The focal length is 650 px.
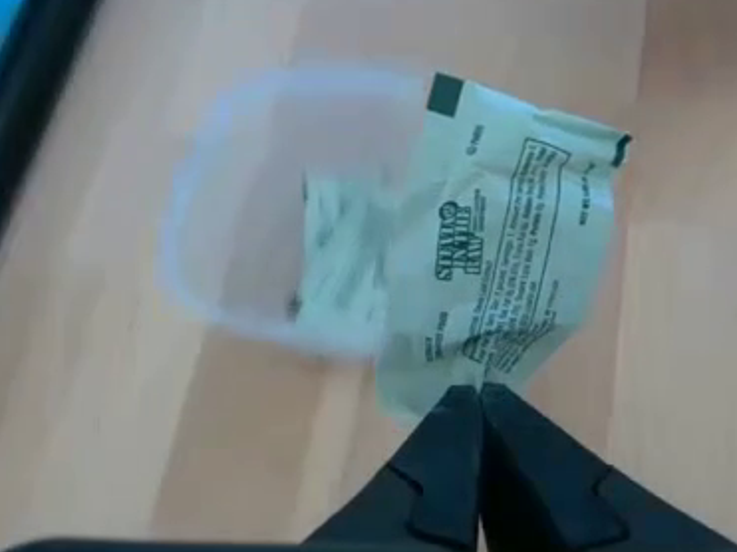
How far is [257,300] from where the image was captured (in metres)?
0.229

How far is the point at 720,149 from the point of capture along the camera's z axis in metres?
0.223

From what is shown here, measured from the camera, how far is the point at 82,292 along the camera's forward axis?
0.242 meters

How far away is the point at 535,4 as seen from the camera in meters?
0.260

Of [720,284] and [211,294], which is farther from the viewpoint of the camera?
[211,294]

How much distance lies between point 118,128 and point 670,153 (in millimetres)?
215

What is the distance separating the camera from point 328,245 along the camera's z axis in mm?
229

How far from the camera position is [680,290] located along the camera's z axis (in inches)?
8.12

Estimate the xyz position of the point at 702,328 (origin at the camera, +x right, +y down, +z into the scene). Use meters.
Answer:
(0.107, 0.017, 0.200)

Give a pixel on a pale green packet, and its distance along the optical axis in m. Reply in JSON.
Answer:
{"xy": [511, 239], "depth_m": 0.106}

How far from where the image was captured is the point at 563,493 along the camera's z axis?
0.065 metres

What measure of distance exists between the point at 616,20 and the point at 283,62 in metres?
0.134

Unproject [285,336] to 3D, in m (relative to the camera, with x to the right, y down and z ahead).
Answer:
(-0.028, 0.021, 0.222)

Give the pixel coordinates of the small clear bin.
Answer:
(243, 221)

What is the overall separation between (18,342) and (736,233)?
256 millimetres

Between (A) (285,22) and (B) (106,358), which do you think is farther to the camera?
(A) (285,22)

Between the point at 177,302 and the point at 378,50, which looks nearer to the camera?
the point at 177,302

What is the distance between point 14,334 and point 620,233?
221 millimetres

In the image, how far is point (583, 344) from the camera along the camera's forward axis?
205mm
